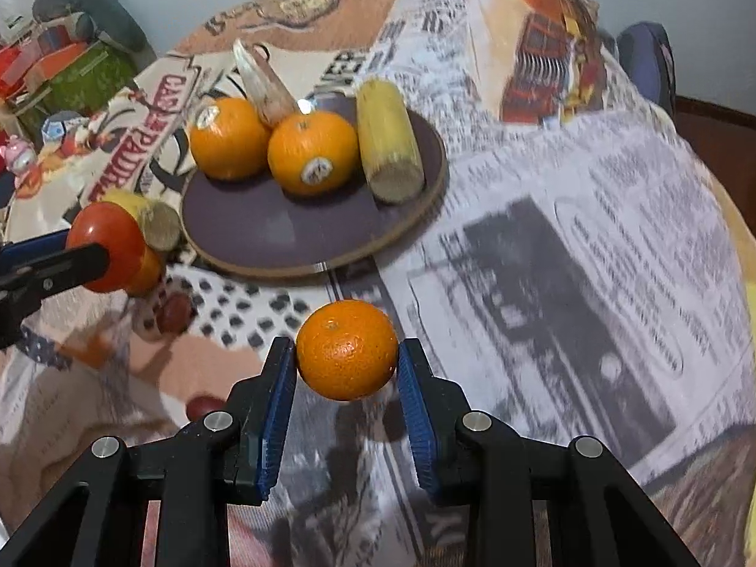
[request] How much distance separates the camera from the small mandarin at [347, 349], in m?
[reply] approx. 0.110 meters
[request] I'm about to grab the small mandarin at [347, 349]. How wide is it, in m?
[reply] approx. 0.032 meters
